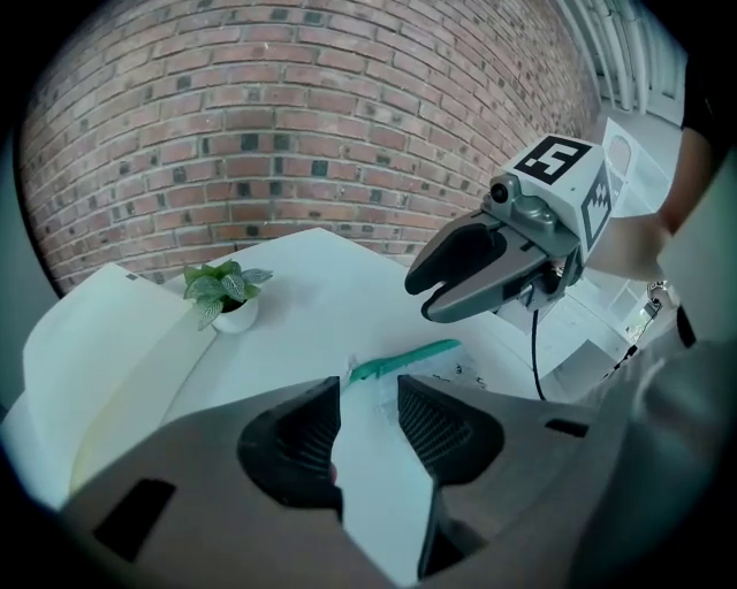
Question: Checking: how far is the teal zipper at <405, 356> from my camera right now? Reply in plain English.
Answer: 20.1 centimetres.

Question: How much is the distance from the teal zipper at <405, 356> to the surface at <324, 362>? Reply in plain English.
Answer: Somewhere around 9.7 centimetres.

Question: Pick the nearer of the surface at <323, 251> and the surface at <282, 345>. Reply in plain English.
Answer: It looks like the surface at <282, 345> is nearer.

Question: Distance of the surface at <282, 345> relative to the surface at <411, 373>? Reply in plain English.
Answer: roughly 15.3 centimetres

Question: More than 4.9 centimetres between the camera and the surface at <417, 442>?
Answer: Yes

